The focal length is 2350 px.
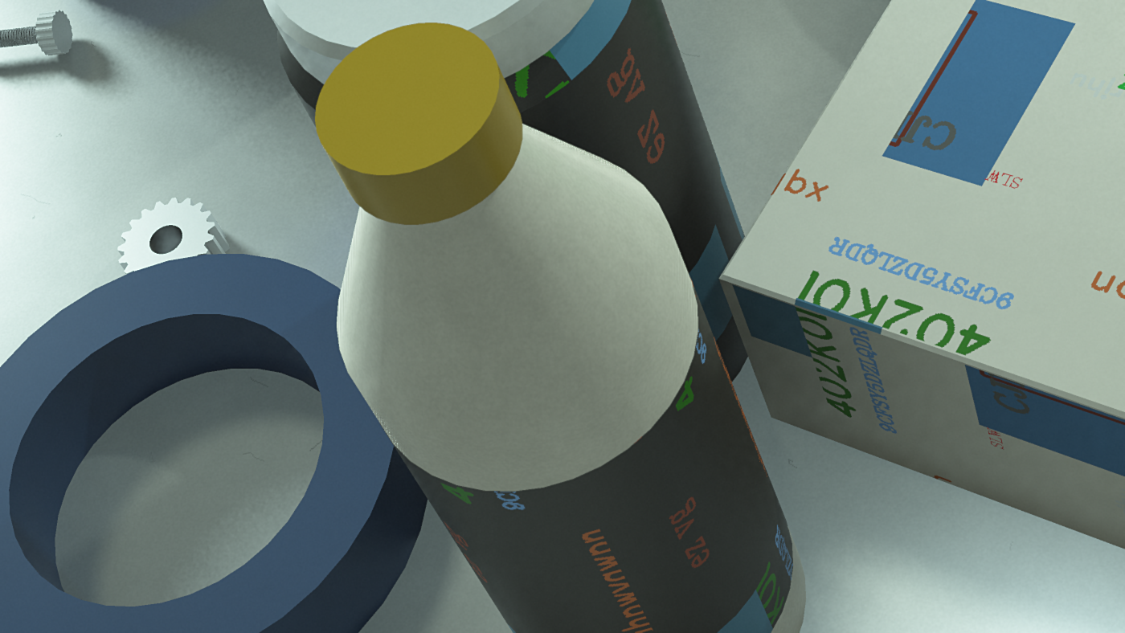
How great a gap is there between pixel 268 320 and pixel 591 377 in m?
0.173

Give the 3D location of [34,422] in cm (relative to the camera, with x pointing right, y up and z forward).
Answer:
(-12.3, -2.5, 54.6)

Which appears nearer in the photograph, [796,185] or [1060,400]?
[1060,400]

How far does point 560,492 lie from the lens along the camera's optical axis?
0.403m

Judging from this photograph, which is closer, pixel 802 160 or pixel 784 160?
pixel 802 160

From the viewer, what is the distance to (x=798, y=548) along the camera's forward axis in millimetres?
500

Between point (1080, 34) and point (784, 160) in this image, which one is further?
point (784, 160)

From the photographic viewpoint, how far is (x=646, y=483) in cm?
41.1

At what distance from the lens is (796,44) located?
0.578m

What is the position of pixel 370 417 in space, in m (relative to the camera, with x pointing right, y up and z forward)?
(-0.042, -0.022, 0.519)

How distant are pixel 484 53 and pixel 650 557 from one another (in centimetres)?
10.9

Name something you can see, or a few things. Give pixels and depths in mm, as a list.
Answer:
- bottle [544, 358]: 382 mm

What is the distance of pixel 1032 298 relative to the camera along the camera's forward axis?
45.2 cm

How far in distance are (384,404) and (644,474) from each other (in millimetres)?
48

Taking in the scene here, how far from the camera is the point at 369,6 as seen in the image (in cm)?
42.3

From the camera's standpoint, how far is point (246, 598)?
1.645 feet

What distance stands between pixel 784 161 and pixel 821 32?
4.0 centimetres

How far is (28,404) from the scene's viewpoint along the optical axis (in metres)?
0.548
